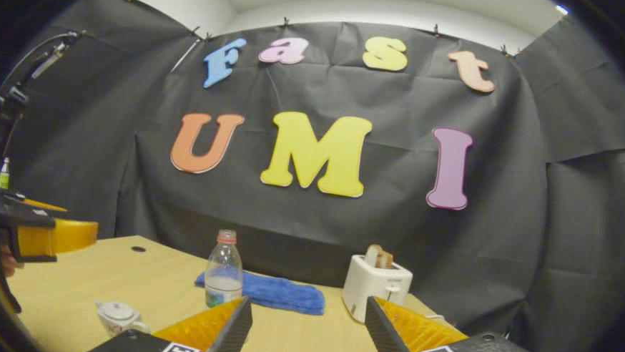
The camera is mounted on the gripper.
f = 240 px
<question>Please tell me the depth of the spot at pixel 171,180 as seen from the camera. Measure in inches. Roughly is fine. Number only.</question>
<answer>37</answer>
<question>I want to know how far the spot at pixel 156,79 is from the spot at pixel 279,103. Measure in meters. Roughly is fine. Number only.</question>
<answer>1.00</answer>
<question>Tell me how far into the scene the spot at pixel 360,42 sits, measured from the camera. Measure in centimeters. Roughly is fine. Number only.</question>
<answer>94</answer>
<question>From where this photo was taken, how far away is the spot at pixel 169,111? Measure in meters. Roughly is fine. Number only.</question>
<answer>1.11</answer>
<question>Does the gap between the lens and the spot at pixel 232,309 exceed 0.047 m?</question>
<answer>Yes</answer>
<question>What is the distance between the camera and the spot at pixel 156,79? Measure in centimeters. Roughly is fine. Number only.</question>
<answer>113</answer>
